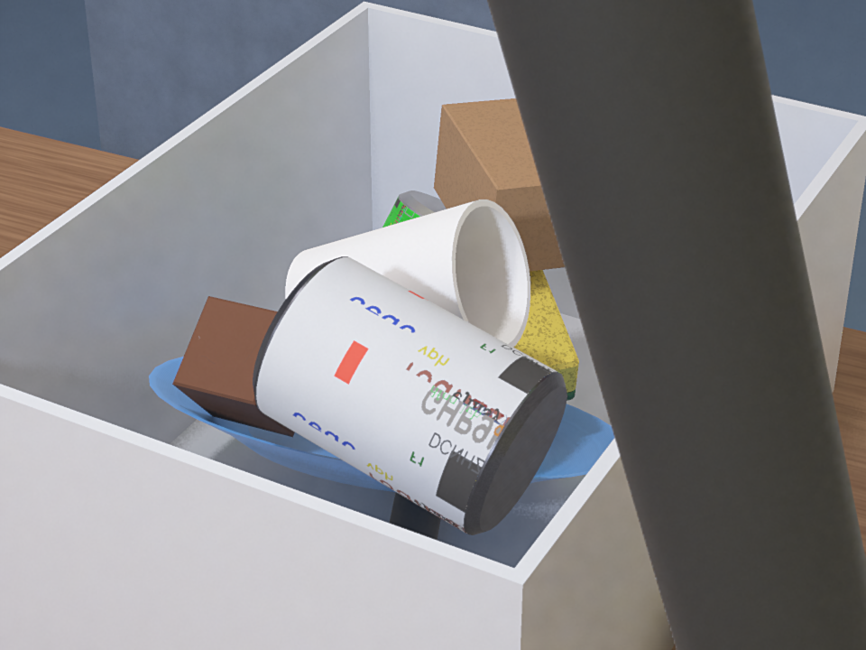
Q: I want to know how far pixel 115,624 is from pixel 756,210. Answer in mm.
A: roughly 448 millimeters
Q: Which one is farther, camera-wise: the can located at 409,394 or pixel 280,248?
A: Pixel 280,248.
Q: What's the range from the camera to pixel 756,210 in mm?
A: Roughly 403 millimeters.
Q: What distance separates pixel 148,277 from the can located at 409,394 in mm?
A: About 251 millimeters, straight-line.
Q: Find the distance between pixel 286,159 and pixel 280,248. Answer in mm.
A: ~53 millimeters
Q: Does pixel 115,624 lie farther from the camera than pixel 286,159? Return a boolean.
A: false
